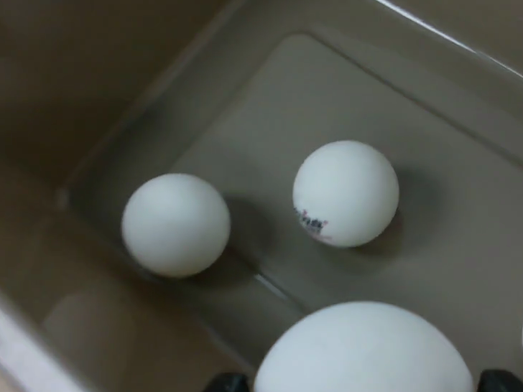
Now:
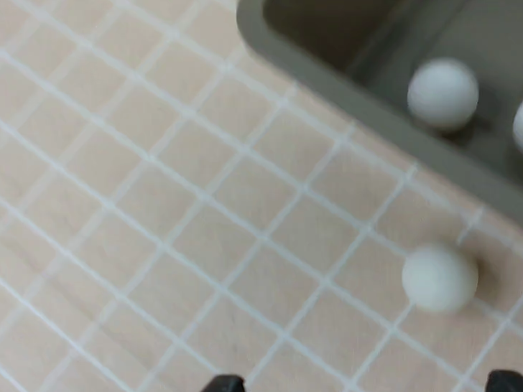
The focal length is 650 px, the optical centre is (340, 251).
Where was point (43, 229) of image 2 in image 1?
out of view
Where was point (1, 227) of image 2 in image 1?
out of view
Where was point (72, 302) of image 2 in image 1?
out of view
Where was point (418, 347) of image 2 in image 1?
out of view
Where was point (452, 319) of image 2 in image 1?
out of view
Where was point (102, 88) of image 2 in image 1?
out of view
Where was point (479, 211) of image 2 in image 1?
out of view
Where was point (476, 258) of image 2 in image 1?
out of view
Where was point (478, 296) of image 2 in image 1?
out of view
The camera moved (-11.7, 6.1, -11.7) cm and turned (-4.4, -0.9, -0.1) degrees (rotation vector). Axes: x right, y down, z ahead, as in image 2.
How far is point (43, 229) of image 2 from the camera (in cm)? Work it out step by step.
In image 1: out of view, so can't triangulate
Depth ≈ 41.2 cm
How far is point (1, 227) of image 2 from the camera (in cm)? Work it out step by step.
In image 1: out of view, so can't triangulate
Depth ≈ 41.6 cm
